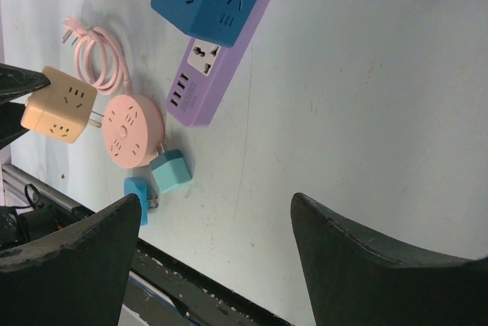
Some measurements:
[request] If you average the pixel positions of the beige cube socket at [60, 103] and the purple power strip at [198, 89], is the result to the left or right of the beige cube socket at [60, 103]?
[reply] right
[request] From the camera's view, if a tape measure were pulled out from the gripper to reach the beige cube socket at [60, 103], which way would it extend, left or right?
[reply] left
